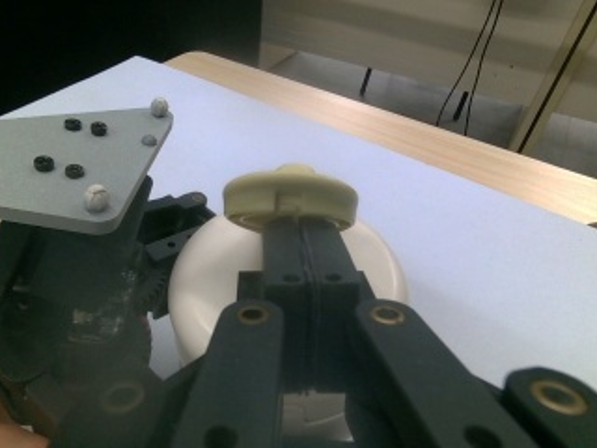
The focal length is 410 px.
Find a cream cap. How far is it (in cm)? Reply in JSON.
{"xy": [293, 195], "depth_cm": 9.7}
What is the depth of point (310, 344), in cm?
7.6
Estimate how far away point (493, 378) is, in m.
0.22
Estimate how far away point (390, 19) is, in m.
1.29
